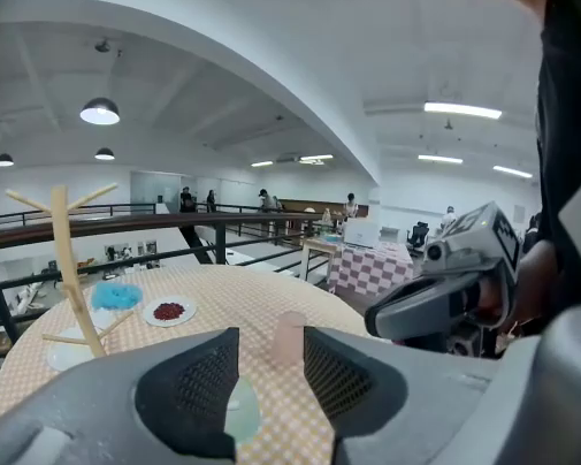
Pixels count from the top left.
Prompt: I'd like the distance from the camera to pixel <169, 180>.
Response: Estimated at 5.56 meters.

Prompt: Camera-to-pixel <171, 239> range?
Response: Looks like 4.12 meters.

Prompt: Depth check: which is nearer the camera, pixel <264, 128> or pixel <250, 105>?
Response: It's pixel <250, 105>.

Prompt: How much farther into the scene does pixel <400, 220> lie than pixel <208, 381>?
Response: Something like 5.53 meters.

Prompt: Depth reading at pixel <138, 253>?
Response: The camera is 4.94 meters from pixel <138, 253>.

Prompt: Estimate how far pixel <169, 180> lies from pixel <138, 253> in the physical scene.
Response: roughly 2.98 meters

